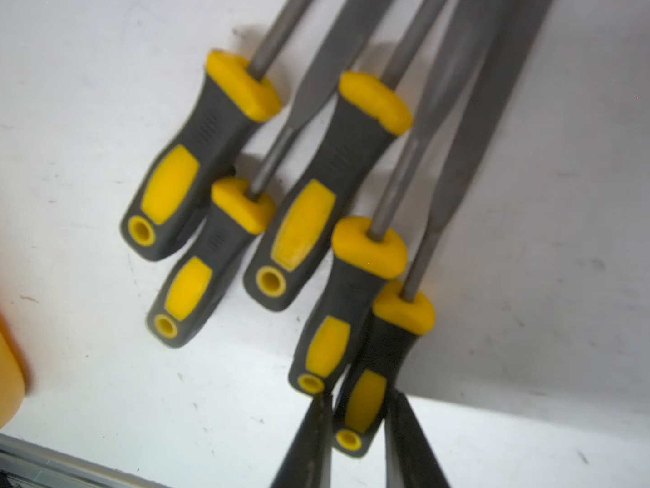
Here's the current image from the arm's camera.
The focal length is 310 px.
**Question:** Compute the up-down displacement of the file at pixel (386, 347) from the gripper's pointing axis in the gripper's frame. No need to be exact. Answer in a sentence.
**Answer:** Go 1 inch up.

